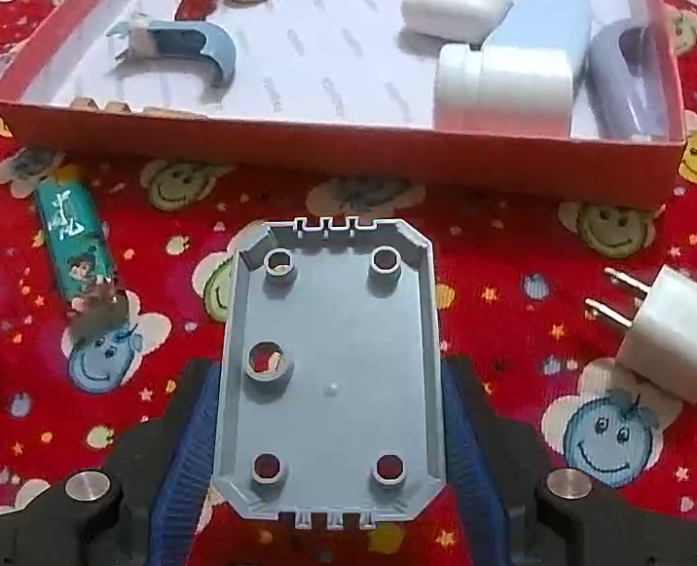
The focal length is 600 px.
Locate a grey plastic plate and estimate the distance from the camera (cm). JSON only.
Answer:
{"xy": [332, 371], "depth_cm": 12.1}

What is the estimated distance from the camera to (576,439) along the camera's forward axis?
0.154 m

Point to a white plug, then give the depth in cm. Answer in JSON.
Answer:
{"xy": [672, 331], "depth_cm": 14.0}

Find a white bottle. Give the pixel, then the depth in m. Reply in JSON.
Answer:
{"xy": [502, 89], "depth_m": 0.172}

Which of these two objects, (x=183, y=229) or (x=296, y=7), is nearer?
(x=183, y=229)

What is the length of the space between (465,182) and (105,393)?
0.456 feet

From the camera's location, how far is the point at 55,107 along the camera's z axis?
0.212 metres

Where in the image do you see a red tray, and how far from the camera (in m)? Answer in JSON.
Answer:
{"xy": [332, 146], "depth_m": 0.195}

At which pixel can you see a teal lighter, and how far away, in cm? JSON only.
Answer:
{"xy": [79, 249], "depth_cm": 20.3}

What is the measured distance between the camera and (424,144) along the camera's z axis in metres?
0.183

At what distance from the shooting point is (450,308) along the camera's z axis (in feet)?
0.592

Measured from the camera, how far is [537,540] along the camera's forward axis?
74 millimetres

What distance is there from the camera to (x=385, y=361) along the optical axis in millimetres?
122

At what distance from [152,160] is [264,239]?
0.123 meters

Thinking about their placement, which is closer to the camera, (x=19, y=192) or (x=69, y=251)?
(x=69, y=251)

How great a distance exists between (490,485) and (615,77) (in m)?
0.171

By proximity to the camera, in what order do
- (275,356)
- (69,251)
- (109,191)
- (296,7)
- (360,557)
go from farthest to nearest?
(296,7), (109,191), (69,251), (360,557), (275,356)

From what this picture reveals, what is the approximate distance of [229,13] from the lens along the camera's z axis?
28.0cm

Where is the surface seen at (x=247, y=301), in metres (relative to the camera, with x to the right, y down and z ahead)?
(-0.022, 0.004, 0.130)

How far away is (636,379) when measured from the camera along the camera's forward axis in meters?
0.159

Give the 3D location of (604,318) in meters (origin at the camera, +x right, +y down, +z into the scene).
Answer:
(0.077, 0.012, 0.169)

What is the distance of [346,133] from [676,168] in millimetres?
107
